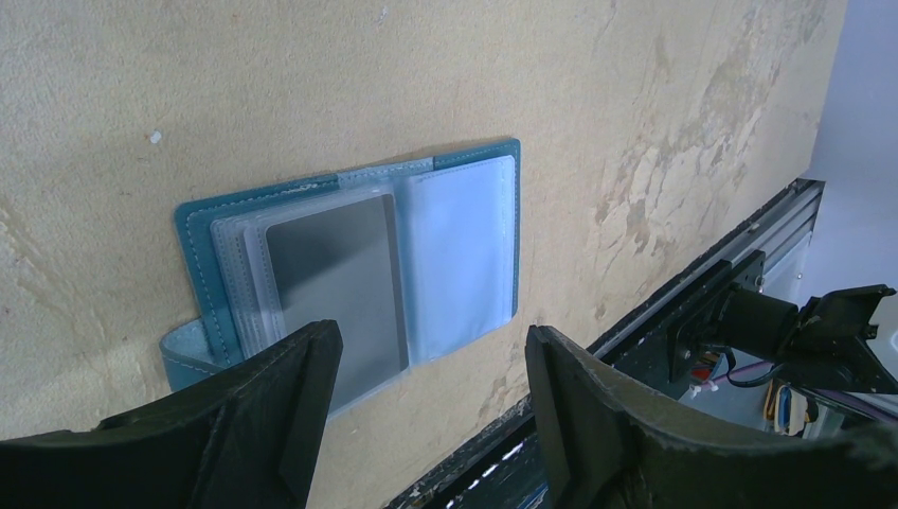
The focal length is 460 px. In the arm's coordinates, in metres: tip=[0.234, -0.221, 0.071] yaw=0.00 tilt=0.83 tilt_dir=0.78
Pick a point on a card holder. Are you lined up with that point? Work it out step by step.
Card holder: at (375, 248)
Where the gripper would land if lowered straight down: (361, 288)
Error right in the image ≈ 0.008 m
Error up in the image ≈ 0.016 m
Image right, in the arm's axes = (cos(yaw), sin(yaw)) = (cos(0.00), sin(0.00)) = (1.000, 0.000)
Image up, in the arm's axes = (-sin(yaw), cos(yaw)) = (0.000, 1.000)
Move = error right × image right + error up × image up = 0.008 × (1.000, 0.000) + 0.016 × (0.000, 1.000) = (0.008, 0.016) m
Target = tip + move = (0.234, -0.221) + (0.008, 0.016) = (0.242, -0.205) m
Distance to move = √(0.008² + 0.016²) = 0.018 m
Lined up (within 0.02 m)? 0.018 < 0.02, so yes
